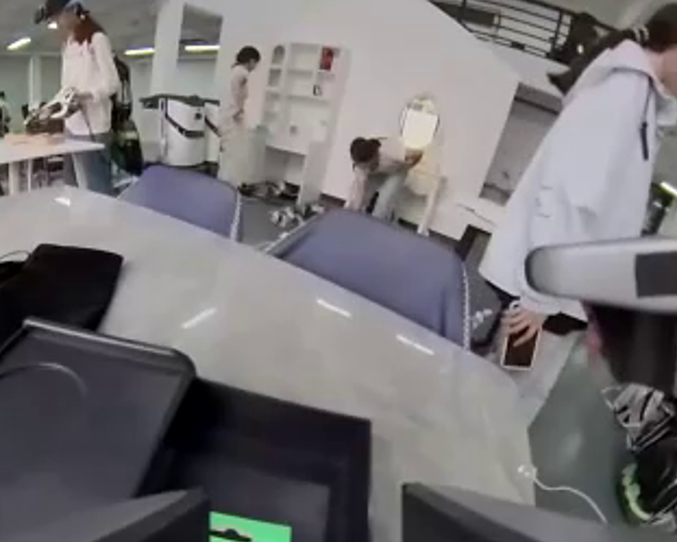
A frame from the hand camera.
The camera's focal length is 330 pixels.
The open black container near (271, 414) sits 20 cm from the camera.
Of pixel (599, 475) and pixel (190, 153), the camera is farther from pixel (190, 153).
Pixel (210, 201) sits 63 cm from the camera.
